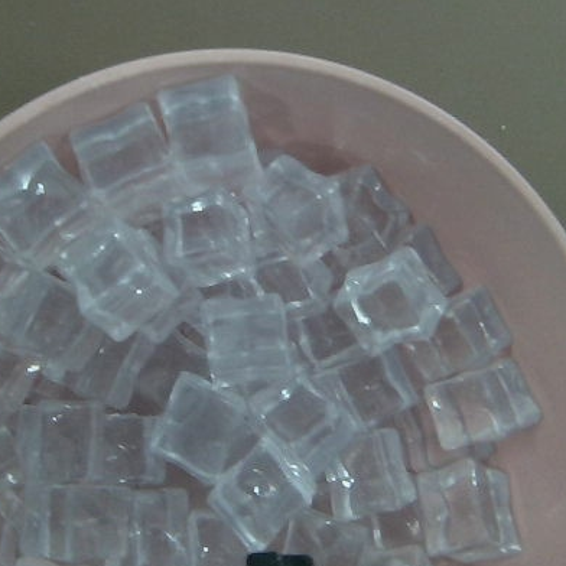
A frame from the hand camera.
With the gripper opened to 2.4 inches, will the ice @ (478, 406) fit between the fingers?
yes
